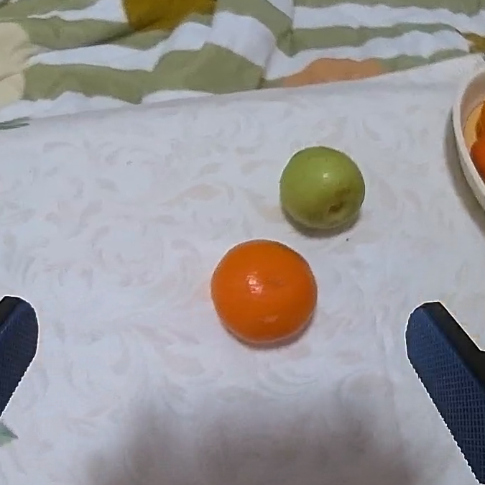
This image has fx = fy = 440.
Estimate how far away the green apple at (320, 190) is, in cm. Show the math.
True size ≈ 5.3 cm
Endpoints: (279, 190), (365, 190)
Size in the image = 365 - 279 = 86 px
Depth = focal length · true size / size in the image = 440 · 5.3 / 86 = 27.1 cm
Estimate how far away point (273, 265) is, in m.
0.227
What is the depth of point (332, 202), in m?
0.255
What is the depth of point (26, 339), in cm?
9.6
